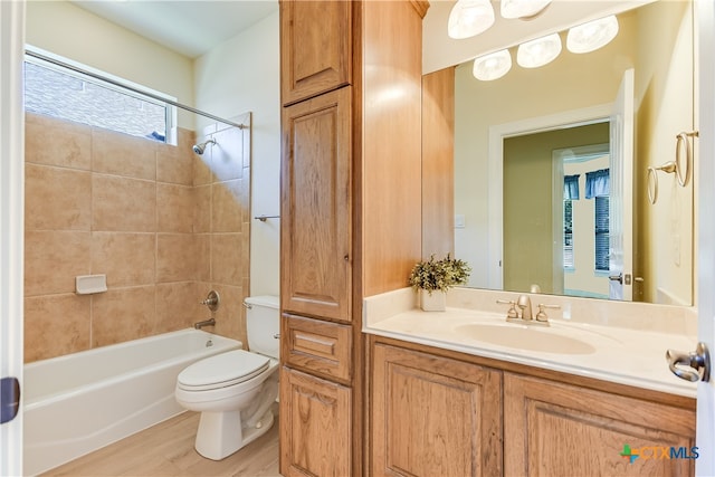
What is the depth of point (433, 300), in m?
1.548
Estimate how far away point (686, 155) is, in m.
1.101
